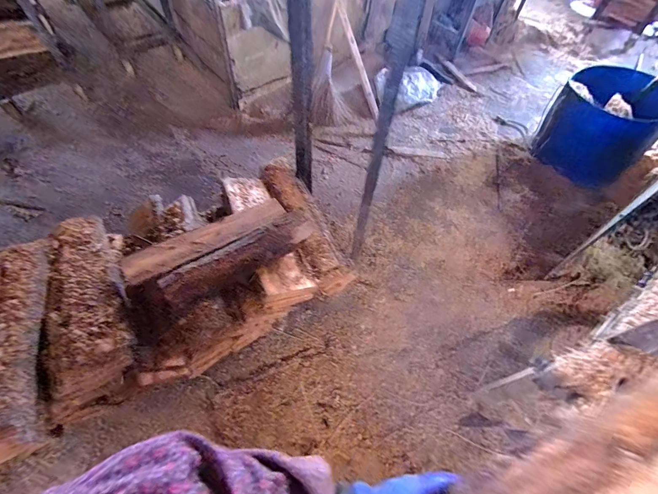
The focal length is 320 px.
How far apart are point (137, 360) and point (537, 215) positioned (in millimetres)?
1939

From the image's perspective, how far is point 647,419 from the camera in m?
0.283

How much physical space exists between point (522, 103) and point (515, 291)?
1.659 metres

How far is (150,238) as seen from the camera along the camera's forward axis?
1010 mm

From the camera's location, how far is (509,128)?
2.202 m

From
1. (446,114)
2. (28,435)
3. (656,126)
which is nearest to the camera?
(28,435)

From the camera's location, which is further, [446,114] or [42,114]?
[446,114]

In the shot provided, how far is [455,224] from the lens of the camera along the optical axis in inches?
66.88

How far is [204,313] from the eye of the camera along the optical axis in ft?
2.975

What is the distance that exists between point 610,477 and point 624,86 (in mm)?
2494

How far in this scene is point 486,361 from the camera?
1.320 metres

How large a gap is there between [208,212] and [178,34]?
191.8cm

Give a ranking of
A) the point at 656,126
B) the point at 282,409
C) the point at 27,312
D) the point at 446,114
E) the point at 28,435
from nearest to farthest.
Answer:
the point at 28,435
the point at 27,312
the point at 282,409
the point at 656,126
the point at 446,114

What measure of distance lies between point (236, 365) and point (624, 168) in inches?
89.18

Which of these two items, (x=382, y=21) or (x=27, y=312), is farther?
(x=382, y=21)

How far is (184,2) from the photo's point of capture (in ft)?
7.077

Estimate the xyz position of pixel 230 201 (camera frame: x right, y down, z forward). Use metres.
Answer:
(-0.333, -0.155, 1.094)

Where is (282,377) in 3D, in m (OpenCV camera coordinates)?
(-0.179, 0.505, 1.254)

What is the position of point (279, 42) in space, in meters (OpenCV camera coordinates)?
(-0.303, -1.234, 1.957)

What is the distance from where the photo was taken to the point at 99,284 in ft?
2.933

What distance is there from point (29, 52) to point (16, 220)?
32.45 inches

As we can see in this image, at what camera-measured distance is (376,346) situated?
4.328 ft

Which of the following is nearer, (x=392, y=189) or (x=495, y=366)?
(x=495, y=366)
